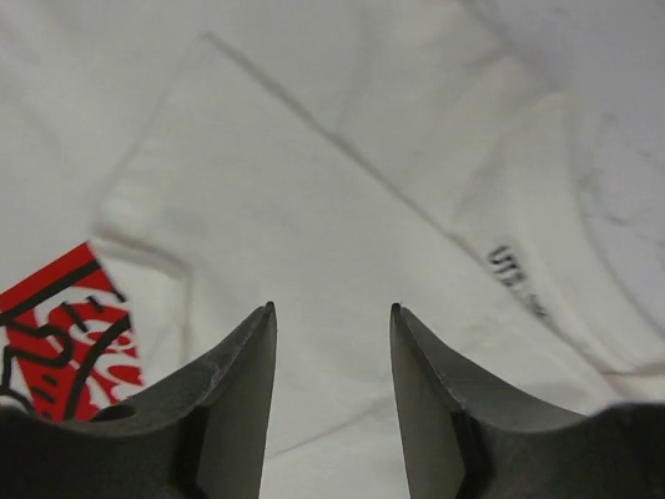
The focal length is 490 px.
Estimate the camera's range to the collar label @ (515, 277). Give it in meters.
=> 0.245
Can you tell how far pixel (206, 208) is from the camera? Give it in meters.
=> 0.264
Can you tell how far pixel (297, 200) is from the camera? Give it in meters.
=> 0.254
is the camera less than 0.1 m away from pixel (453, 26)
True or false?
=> False.
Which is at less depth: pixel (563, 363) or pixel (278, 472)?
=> pixel (563, 363)
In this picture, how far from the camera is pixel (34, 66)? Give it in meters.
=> 0.262
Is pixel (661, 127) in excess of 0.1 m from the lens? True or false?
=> True.
